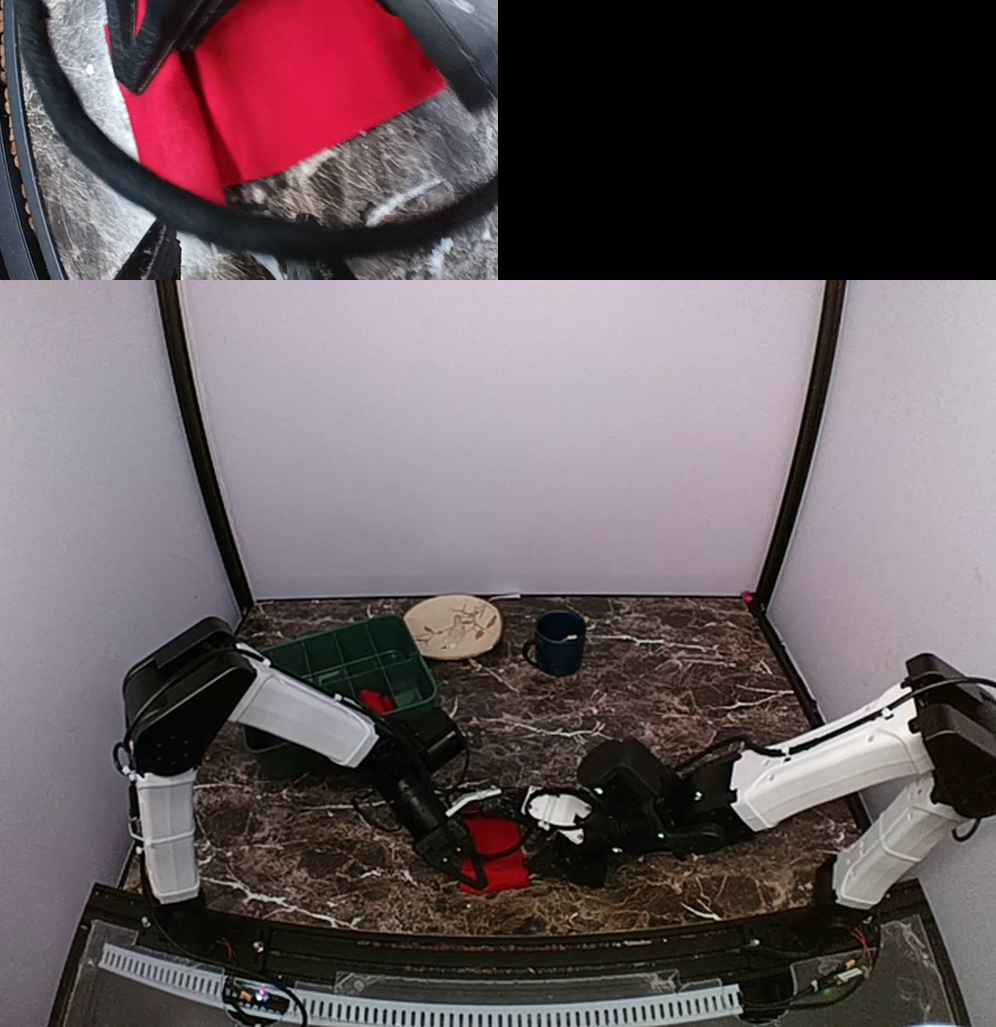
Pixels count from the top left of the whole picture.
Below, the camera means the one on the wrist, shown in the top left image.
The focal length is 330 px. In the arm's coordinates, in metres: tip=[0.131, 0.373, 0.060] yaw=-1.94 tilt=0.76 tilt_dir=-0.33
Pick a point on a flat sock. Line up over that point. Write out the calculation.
Flat sock: at (317, 69)
Going straight down, the gripper lands at: (240, 208)
Gap right in the picture ≈ 0.032 m
Gap up in the picture ≈ 0.056 m
Picture right, in the arm's axes = (cos(yaw), sin(yaw)) = (cos(-1.94), sin(-1.94)) = (-0.361, -0.933)
Picture up, in the arm's axes = (-sin(yaw), cos(yaw)) = (0.933, -0.361)
Move = gap right · picture right + gap up · picture up = 0.032 · (-0.361, -0.933) + 0.056 · (0.933, -0.361) = (0.041, -0.050) m
Target = tip + move = (0.131, 0.373) + (0.041, -0.050) = (0.172, 0.323) m
Length of the move = √(0.041² + (-0.050)²) = 0.065 m
Lined up already (within 0.02 m)? 0.065 ≥ 0.02, so no
